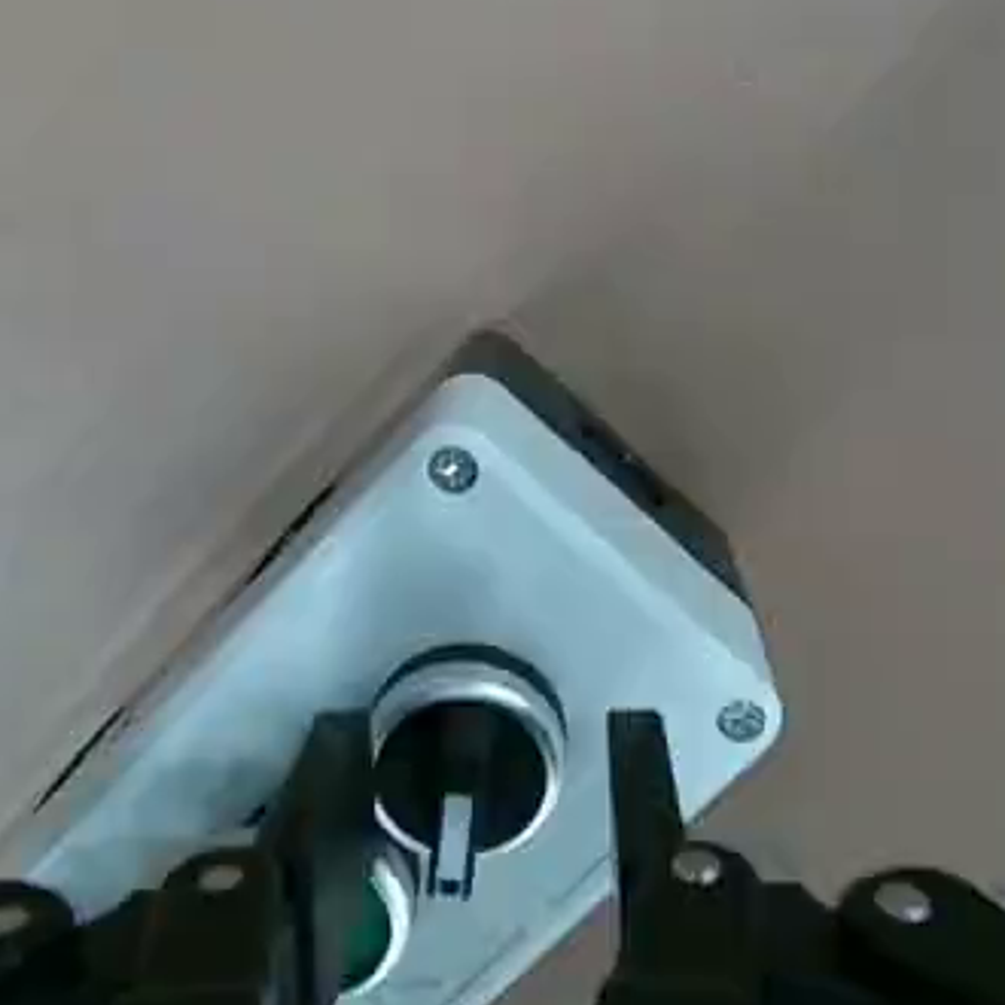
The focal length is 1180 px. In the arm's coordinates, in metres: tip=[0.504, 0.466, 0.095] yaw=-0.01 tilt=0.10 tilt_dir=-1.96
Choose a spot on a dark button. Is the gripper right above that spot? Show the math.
Dark button: pixel (461, 738)
Where the gripper would land: (501, 731)
Offset right in the picture ≈ -0.006 m
Offset up in the picture ≈ -0.001 m
Picture right, in the arm's axes = (cos(yaw), sin(yaw)) = (cos(-0.01), sin(-0.01)) = (1.000, -0.010)
Picture up, in the arm's axes = (-sin(yaw), cos(yaw)) = (0.010, 1.000)
Move = offset right × picture right + offset up × picture up = -0.006 × (1.000, -0.010) + (-0.001) × (0.010, 1.000) = (-0.006, -0.001) m
New position = tip + move = (0.504, 0.466) + (-0.006, -0.001) = (0.498, 0.465) m
Distance to move = √((-0.006)² + (-0.001)²) = 0.006 m
Lined up (within 0.02 m)? 0.006 < 0.02, so yes
